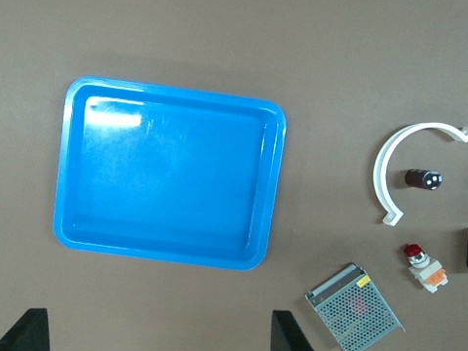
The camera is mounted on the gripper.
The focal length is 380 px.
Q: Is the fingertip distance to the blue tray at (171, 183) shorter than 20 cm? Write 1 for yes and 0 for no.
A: 0
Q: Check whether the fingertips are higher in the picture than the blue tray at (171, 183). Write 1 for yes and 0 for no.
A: 0
